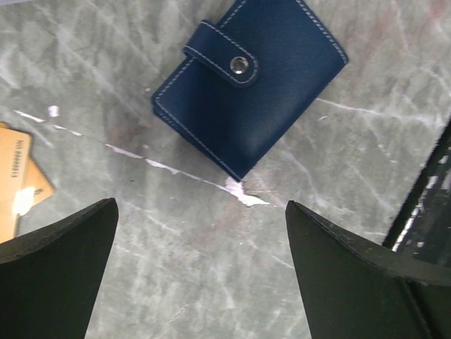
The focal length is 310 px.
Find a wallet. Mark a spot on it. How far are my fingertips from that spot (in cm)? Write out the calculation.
Where the fingertips would meet: pixel (200, 207), depth: about 14.9 cm
Wallet: pixel (266, 56), depth: about 18.1 cm
Forward = object depth - fingertip depth = 18.1 - 14.9 = 3.2 cm
Right of the fingertips: about 3.8 cm
Down from the fingertips: about -8.6 cm
Straight-line distance = sqrt(forward^2 + right^2 + down^2) = sqrt(3.2^2 + 3.8^2 + (-8.6)^2) = 9.9 cm
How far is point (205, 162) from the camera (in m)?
0.21
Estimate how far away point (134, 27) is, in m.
0.18
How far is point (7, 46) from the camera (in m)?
0.18
